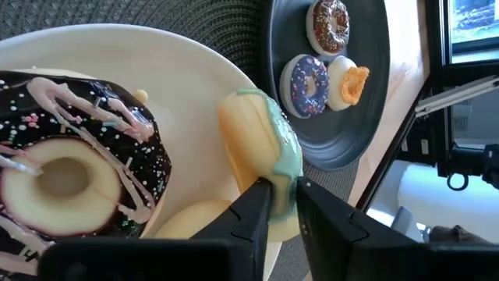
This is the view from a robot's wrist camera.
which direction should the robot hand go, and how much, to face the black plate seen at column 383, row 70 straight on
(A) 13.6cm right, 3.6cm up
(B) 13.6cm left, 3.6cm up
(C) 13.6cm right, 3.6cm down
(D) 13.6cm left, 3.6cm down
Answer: A
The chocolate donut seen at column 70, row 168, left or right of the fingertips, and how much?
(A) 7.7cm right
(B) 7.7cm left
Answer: B
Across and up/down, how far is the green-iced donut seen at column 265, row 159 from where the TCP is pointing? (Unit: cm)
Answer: 0.5cm left, 1.5cm up
